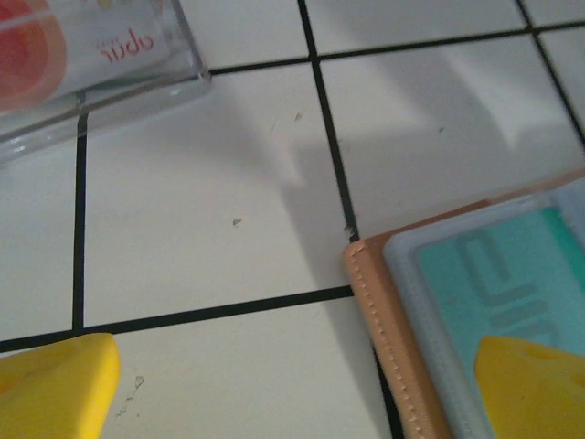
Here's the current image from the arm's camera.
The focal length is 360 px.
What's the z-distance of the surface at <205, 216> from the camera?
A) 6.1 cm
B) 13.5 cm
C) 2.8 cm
B)
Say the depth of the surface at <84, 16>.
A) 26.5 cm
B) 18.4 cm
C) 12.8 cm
C)
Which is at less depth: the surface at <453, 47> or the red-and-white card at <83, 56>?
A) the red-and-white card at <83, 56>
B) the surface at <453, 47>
A)
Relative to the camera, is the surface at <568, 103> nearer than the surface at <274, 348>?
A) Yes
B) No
B)
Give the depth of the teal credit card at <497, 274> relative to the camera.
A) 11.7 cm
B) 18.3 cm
A)
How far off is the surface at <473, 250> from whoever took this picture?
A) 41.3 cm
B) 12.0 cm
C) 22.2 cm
B)
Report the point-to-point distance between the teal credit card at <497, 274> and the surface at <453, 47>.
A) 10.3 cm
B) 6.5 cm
A)
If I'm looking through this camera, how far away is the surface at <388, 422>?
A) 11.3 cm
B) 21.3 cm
A)
